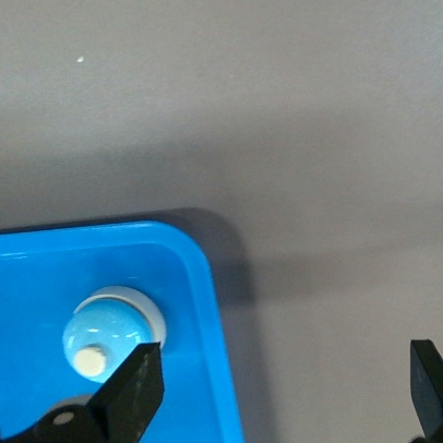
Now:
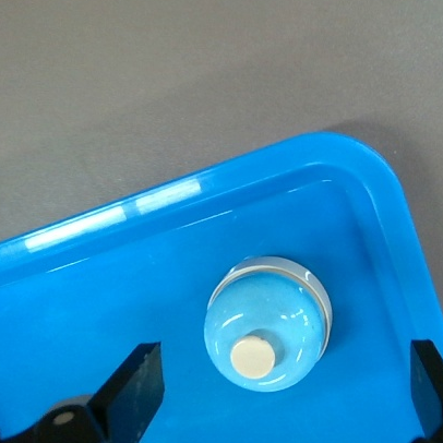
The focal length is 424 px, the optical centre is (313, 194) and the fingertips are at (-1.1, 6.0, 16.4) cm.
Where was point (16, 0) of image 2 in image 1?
out of view
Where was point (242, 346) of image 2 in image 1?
[84, 353]
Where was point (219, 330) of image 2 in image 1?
[72, 337]
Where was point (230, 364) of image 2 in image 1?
[75, 363]
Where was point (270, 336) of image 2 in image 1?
[105, 349]
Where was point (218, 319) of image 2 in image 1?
[73, 329]
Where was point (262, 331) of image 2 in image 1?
[100, 344]
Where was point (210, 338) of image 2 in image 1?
[66, 341]
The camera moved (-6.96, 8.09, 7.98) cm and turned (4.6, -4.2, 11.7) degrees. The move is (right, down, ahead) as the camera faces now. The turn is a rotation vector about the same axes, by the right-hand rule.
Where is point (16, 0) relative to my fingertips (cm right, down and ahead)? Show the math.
Same point in image 1: out of view, so can't triangulate
Depth by eye ≈ 21.6 cm
Right of the camera ≈ -15.3 cm
Down from the camera ≈ -10.0 cm
From the fingertips = (right, down, depth) - fingertips = (-15.3, -10.0, 21.6) - (-1.1, 6.0, 16.4) = (-14.2, -16.0, 5.2) cm
Between the fingers? no
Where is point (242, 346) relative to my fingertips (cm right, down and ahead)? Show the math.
Same point in image 1: (84, 353)
Lens distortion: small
Corrected for the turn = (84, 353) rotated by (-4.6, 4.2, -11.7) degrees = (155, 428)
Disparity in x = 155 - 242 = -87 px
Pixels from centre = 155 - 313 = -158 px
Depth = (focal length · move right - pixels from centre · move ahead) / disparity = (424 · (-6.96) - (-158) · 7.98) / (-87) = (-2951.04 - (-1260.84)) / (-87) = -1690.2 / (-87) = 19.4 cm
Right of the camera = (x - centre x) · depth / focal length = (242 - 313) · 19.4 / 424 = -3.2 cm
Down from the camera = (y - centre y) · depth / focal length = (346 - 194) · 19.4 / 424 = 7.0 cm
From the fingertips = (right, down, depth) - fingertips = (-3.2, 7.0, 19.4) - (-1.1, 6.0, 16.4) = (-2.1, 1.0, 3.0) cm
Between the fingers? no
